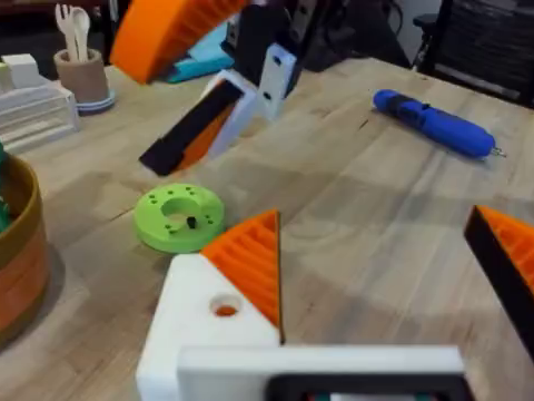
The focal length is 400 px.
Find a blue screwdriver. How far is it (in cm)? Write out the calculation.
Position in the image: (435, 120)
Opposite edges: (376, 94), (498, 154)
Span in pixels = sqrt((498 - 376)^2 + (154 - 94)^2) = 136 px
True span: about 21.4 cm
Distance from the camera = focal length * true span / span in pixels = 400 * 21.4 / 136 = 62.9 cm
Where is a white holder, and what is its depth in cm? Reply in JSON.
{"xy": [7, 120], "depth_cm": 45.9}
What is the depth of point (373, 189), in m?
0.508
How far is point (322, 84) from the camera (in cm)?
76.1
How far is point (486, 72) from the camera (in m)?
1.606
